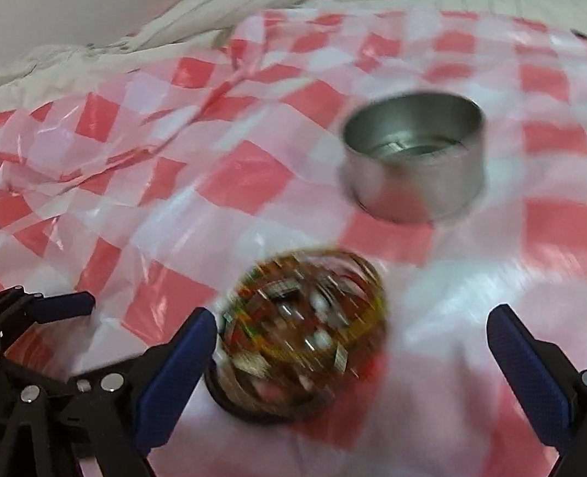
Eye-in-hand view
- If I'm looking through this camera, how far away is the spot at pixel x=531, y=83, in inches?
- 9.8 inches
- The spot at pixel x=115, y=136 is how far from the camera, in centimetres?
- 38.5 centimetres
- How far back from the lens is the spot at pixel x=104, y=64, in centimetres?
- 46.4 centimetres
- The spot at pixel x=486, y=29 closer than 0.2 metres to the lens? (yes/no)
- No
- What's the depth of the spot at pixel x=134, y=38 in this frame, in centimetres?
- 54.2 centimetres
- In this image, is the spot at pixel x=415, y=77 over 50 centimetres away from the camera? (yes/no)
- No
